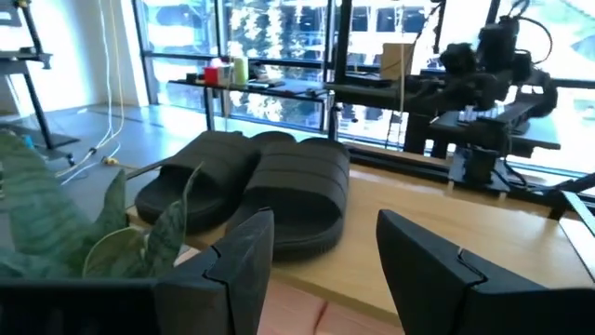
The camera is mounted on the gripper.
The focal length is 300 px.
How far do the arm's fingertips sit from the black slides seen at x=251, y=186? 17.0 cm
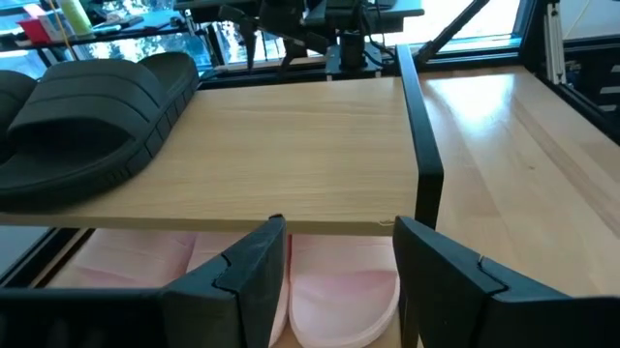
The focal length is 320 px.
How far do the arm's fingertips sit from the black slide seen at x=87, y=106? 21.1 cm
